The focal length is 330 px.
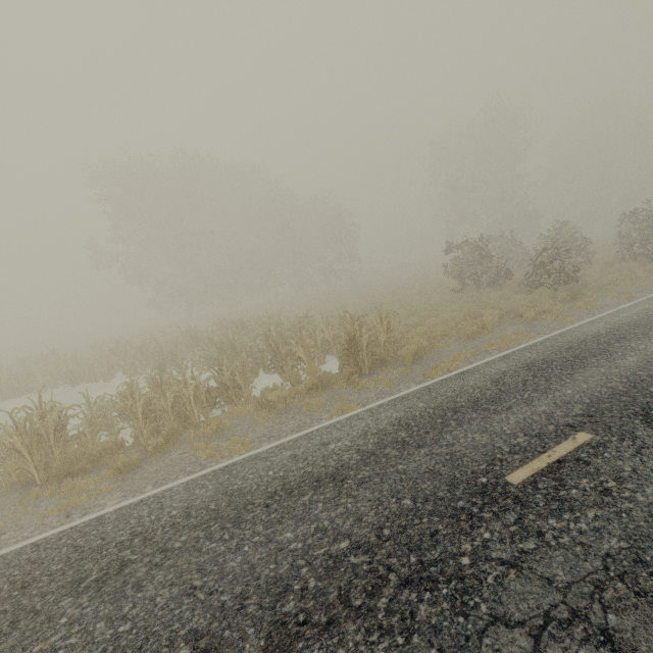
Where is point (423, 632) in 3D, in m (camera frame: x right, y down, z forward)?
(0.86, 2.71, 2.89)

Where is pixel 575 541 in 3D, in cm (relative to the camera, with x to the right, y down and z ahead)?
(263, 226, 344)

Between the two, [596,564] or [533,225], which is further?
[533,225]

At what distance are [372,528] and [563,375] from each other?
5.70 meters

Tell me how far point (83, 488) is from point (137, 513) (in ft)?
7.86

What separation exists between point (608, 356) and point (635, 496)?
16.4 ft

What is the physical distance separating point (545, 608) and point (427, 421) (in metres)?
3.55

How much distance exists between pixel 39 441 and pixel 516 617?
943cm

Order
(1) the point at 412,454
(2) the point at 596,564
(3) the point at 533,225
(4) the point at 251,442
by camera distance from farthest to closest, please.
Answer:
(3) the point at 533,225 → (4) the point at 251,442 → (1) the point at 412,454 → (2) the point at 596,564

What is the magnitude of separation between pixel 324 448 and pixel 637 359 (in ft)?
23.4

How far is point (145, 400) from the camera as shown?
9711 millimetres

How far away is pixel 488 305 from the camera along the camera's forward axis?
1529 centimetres

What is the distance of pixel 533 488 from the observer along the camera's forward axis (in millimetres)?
4227

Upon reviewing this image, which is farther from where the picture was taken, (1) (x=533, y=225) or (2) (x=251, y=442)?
(1) (x=533, y=225)

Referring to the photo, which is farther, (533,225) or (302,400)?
(533,225)

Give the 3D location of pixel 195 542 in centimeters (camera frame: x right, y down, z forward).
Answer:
(-179, 295, 446)

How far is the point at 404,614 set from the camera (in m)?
3.06

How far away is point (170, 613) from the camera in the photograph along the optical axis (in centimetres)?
350

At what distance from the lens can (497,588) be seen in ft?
10.3

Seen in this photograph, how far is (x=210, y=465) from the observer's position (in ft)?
22.1

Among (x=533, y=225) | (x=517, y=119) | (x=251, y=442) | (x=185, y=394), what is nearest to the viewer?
(x=251, y=442)
